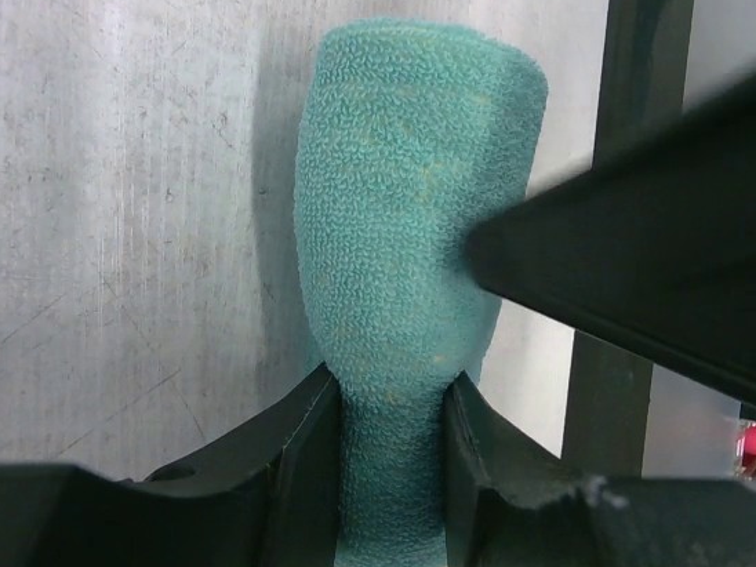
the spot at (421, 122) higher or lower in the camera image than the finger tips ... higher
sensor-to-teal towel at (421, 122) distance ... 10.6cm
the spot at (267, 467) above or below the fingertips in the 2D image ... below
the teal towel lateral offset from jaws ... right: 0.7cm
